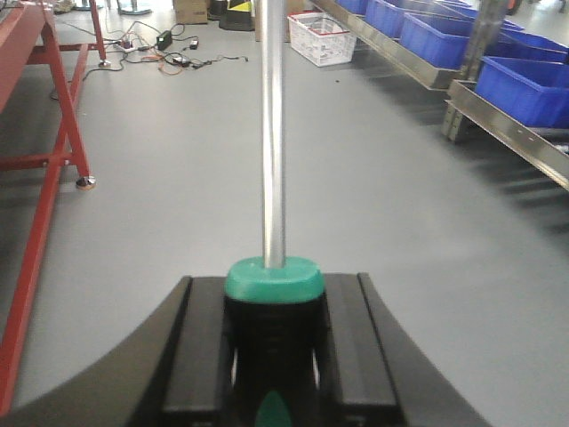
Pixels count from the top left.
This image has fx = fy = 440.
- Need to know how much deeper the spot at column 382, row 107 is than the screwdriver at pixel column 273, row 134.
- 254 cm
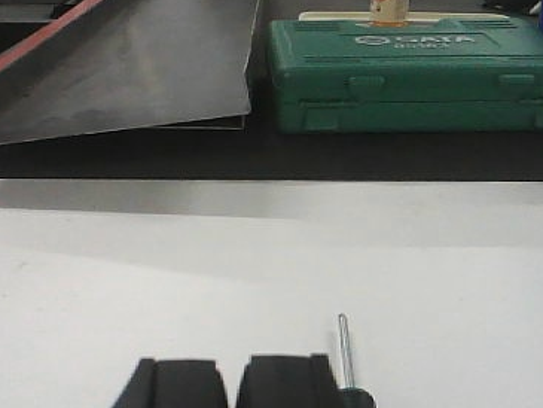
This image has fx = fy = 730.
- Need to know how much deeper the spot at column 171, row 295 is than the spot at column 414, row 368.
- 8 cm
